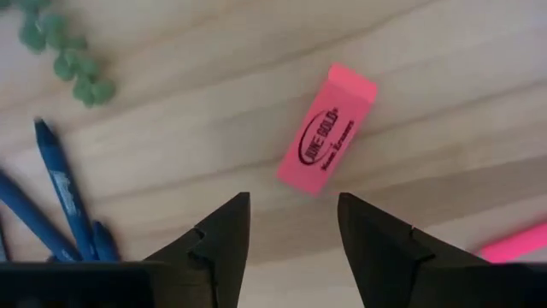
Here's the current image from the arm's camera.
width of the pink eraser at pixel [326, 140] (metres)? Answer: approx. 0.020 metres
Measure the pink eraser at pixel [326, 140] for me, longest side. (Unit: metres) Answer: approx. 0.051 metres
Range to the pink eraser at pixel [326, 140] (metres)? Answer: approx. 0.111 metres
